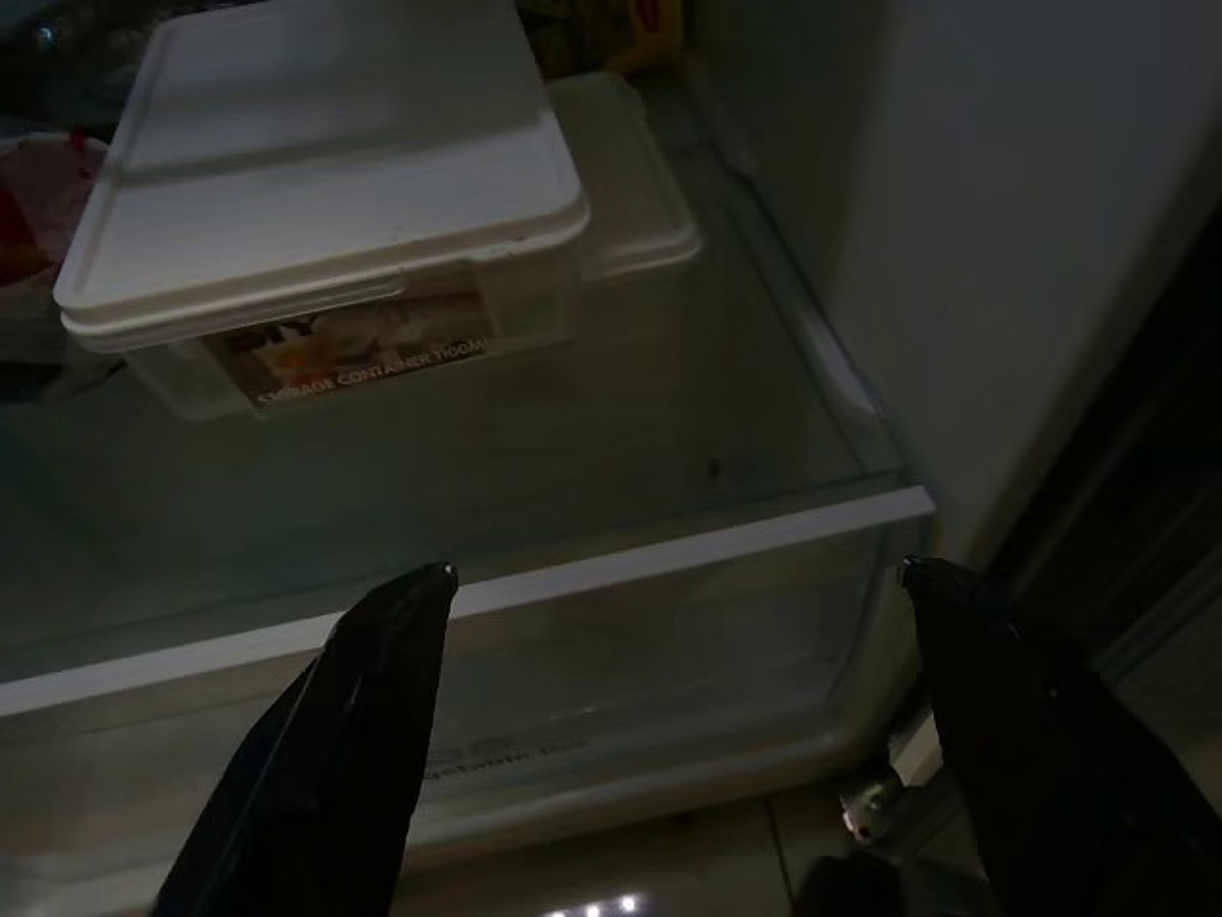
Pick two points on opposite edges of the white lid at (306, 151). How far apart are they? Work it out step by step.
True size ≈ 14.6 cm
Endpoints: (93, 197), (546, 100)
Size in the image = √((546 - 93)² + (197 - 100)²) = 463 px
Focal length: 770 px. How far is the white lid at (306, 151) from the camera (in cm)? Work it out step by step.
Depth = focal length × true size / size in the image = 770 × 14.6 / 463 = 24.3 cm
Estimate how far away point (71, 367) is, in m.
0.32
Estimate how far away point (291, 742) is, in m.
0.07
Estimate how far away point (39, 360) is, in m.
0.31
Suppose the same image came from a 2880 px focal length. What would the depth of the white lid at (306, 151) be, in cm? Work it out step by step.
Depth = focal length × true size / size in the image = 2880 × 14.6 / 463 = 90.8 cm
